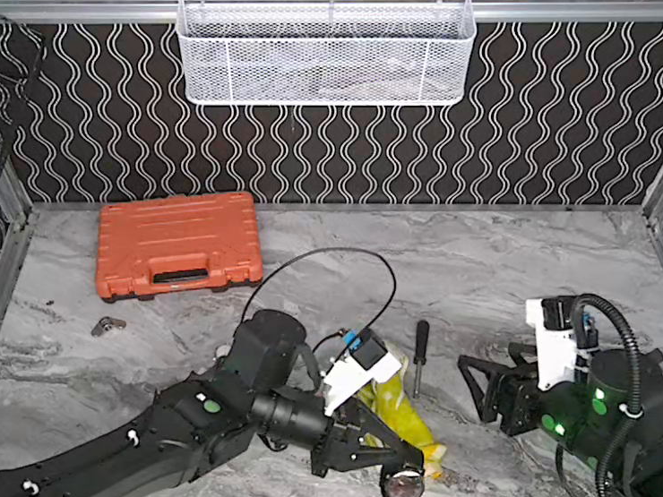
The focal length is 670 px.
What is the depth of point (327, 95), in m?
0.929
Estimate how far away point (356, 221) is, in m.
1.224
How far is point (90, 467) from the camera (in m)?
0.514
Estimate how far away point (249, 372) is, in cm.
63.4
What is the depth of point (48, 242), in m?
1.185
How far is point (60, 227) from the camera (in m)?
1.210
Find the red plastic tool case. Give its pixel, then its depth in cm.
(209, 243), 112.7 cm
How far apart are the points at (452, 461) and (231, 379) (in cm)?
42.7
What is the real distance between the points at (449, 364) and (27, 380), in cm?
64.2
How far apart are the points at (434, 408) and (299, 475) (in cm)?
22.3
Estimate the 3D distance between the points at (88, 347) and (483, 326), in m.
0.629
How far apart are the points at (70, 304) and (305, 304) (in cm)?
38.6
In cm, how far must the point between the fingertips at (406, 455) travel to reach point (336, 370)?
12.7
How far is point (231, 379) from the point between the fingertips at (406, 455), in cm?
21.3
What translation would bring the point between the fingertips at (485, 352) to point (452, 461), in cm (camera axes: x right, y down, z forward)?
0.0, 17.1, 17.0
